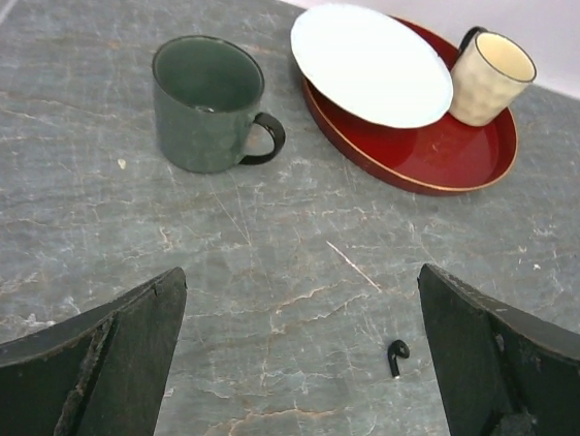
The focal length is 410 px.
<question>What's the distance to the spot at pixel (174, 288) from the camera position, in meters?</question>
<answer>0.139 m</answer>
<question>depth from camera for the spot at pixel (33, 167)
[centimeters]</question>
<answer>34.6 cm</answer>
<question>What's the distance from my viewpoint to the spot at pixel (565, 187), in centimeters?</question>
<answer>53.6 cm</answer>
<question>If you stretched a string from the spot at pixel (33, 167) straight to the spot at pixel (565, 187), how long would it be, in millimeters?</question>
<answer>622 mm</answer>
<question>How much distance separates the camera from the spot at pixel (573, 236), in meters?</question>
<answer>0.490 m</answer>
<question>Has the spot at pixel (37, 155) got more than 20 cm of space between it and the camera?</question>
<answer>yes</answer>
